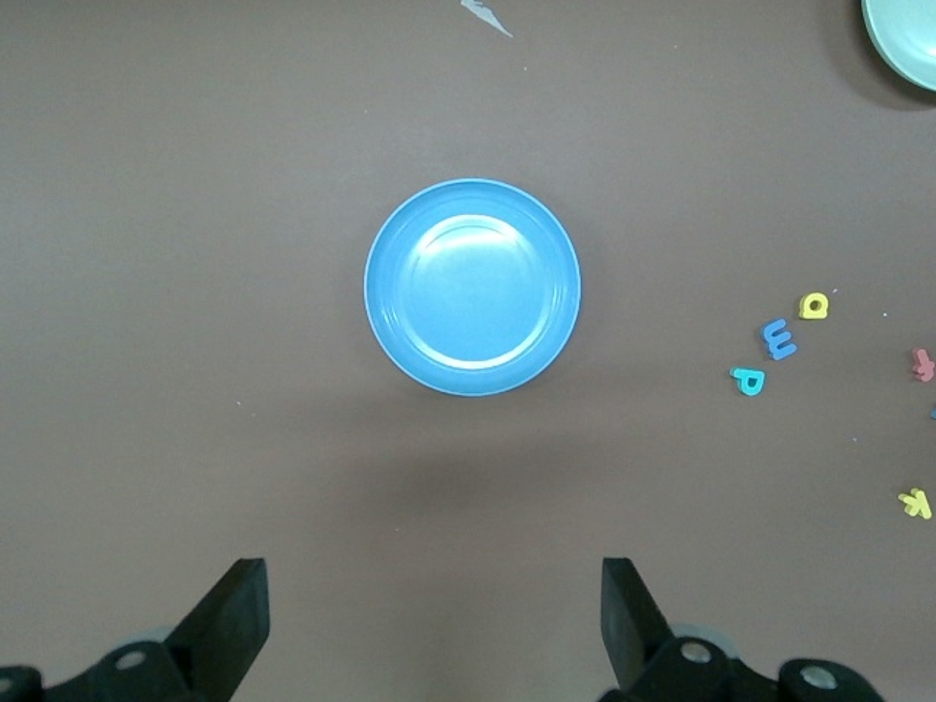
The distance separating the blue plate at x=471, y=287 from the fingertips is 15.4 inches.
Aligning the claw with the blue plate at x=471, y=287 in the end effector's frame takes 0.3 inches right and 3.7 inches up.
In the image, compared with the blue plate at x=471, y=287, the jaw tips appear lower.
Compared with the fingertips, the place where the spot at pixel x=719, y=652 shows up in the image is lower.
